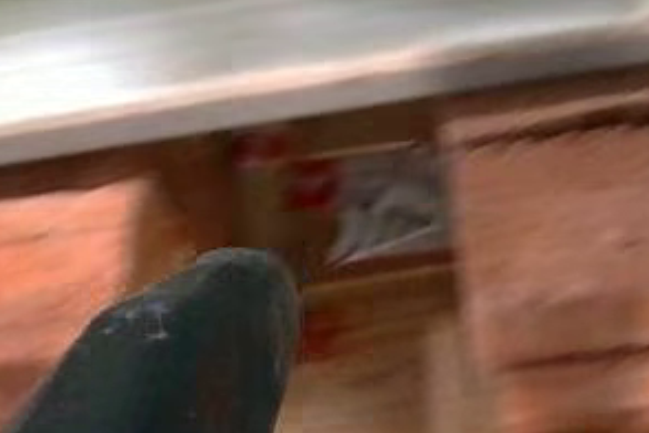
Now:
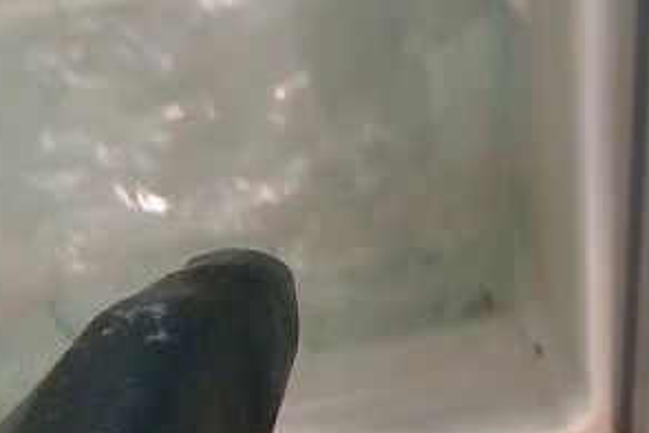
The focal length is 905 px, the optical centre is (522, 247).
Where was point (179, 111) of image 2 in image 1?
out of view
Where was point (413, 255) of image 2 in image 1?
out of view
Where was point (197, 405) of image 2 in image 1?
on the gripper
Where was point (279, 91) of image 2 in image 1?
out of view
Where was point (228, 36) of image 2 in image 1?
out of view
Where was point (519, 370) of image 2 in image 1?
out of view
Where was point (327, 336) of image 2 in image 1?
out of view
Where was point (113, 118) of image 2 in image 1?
out of view
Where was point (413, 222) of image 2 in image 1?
out of view
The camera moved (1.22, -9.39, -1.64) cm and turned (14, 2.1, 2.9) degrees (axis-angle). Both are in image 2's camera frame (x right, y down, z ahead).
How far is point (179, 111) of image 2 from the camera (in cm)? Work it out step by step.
In image 1: out of view, so can't triangulate
Depth by eye ≈ 37.5 cm
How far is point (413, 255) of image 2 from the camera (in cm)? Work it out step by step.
In image 1: out of view, so can't triangulate
Depth by eye ≈ 46.0 cm
